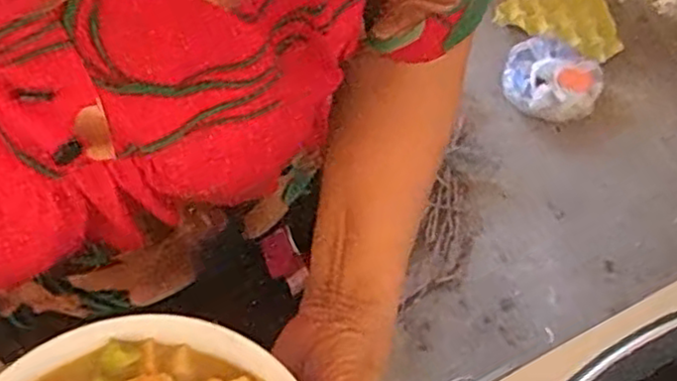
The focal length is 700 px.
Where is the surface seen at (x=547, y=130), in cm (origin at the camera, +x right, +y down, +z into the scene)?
(39.5, -11.3, 131.1)

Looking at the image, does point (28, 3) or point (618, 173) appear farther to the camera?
point (618, 173)

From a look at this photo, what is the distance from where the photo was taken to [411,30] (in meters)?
0.355

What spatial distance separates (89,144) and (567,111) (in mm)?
1175

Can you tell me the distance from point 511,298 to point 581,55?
1.656 feet

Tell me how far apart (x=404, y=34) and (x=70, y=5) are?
0.184m

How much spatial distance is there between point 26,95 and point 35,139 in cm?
2.5

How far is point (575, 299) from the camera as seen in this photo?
47.26 inches

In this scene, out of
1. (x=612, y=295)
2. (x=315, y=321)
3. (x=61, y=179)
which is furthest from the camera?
(x=612, y=295)

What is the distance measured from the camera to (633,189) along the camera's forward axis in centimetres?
129.0

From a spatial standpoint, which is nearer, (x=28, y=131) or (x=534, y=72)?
(x=28, y=131)

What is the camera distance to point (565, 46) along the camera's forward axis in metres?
1.365

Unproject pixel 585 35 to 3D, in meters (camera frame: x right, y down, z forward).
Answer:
(0.503, -0.316, 1.415)

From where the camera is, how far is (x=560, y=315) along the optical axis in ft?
3.902

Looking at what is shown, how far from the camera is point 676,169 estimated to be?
131.0cm

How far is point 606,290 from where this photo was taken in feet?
3.928

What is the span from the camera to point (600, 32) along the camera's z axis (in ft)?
4.642

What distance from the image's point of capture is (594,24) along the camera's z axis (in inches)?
55.87

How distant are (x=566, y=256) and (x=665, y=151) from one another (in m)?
0.307

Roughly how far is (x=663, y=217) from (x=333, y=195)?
3.438 ft

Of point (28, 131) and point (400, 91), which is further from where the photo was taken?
point (400, 91)

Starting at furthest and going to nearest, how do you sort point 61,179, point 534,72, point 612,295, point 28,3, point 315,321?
point 534,72 > point 612,295 > point 315,321 > point 61,179 > point 28,3

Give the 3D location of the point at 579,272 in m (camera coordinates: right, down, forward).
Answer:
(0.423, 0.144, 1.221)
